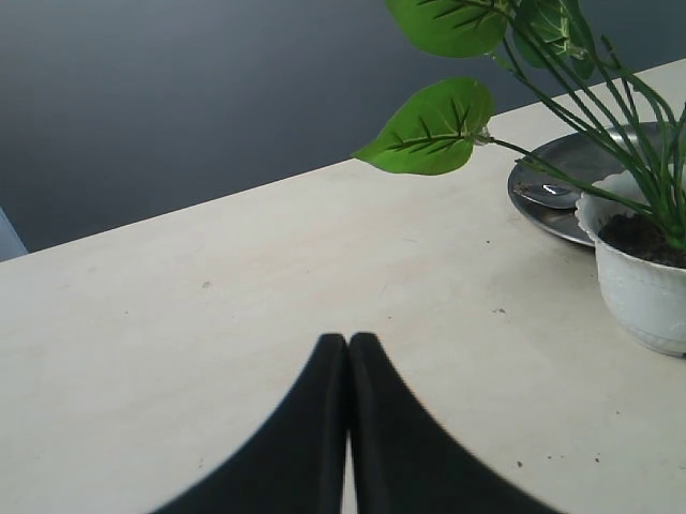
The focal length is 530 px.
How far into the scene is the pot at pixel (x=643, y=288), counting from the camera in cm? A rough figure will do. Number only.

33

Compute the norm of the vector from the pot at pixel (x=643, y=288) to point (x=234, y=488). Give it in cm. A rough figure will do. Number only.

33

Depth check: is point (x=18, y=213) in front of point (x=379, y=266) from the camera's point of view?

no

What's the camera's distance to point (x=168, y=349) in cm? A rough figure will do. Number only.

45

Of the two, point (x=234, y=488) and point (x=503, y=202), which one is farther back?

point (x=503, y=202)

